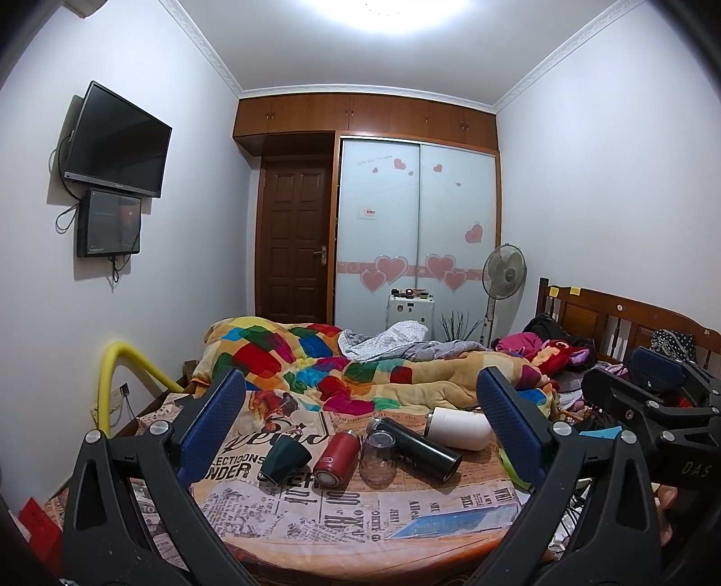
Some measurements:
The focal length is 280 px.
**Question:** Tell me if the newspaper-covered bench at pixel (406,514) is farther away than the spot at pixel (190,390). True or false?
**Answer:** false

**Question:** Depth check: is the spot at pixel (439,348) in front of the spot at pixel (502,427) from the camera's point of view? True or false?
**Answer:** false

**Question:** which one is more distant the spot at pixel (403,455) or the spot at pixel (267,126)
**Answer:** the spot at pixel (267,126)

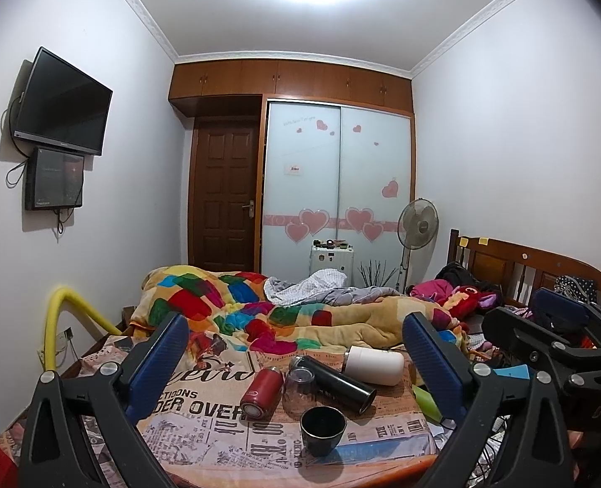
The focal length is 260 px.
**Question:** Tell me if the black flask at pixel (333,384) is farther away than the newspaper-print cloth at pixel (212,440). True or false?
**Answer:** true

**Question:** Depth check: is the spot at pixel (361,334) in front of the patchwork blanket at pixel (254,307) from the camera's point of view? True or false?
**Answer:** true

**Question:** which one is more distant the dark cup at pixel (321,429) or the red flask at pixel (262,392)
**Answer:** the red flask

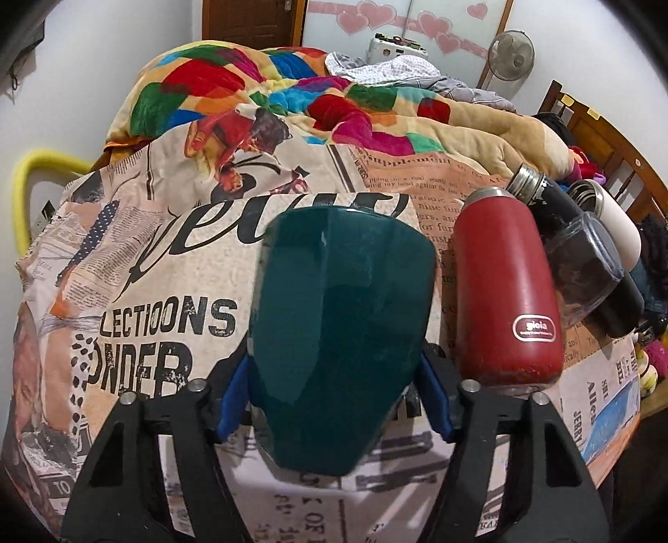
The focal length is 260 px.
**Question:** Tell me if the spot at pixel (482,305) is farther away than the newsprint-patterned cloth at pixel (159,293). True or false?
**Answer:** false

**Question:** Depth check: is the dark green cup at pixel (340,334) in front of the red flask at pixel (507,293) from the camera's point of view? True or false?
**Answer:** true

**Question:** which one is more distant the multicoloured blanket at pixel (259,88) or the spot at pixel (440,471)
**Answer:** the multicoloured blanket at pixel (259,88)

